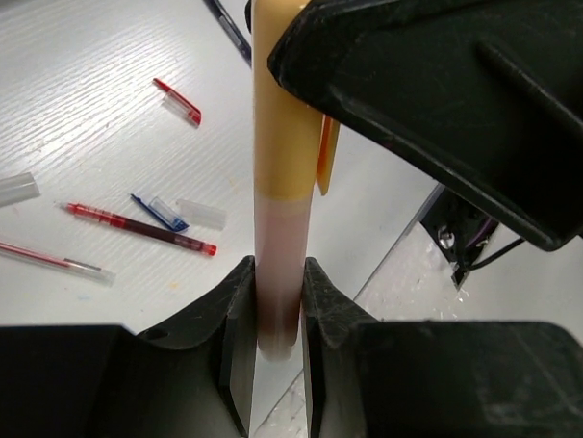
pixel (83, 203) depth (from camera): 0.280 m
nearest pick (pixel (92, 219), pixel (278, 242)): pixel (278, 242)
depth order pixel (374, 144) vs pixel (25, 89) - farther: pixel (374, 144)
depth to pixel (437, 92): 0.065 m
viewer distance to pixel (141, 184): 0.303 m
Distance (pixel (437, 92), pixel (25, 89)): 0.308 m
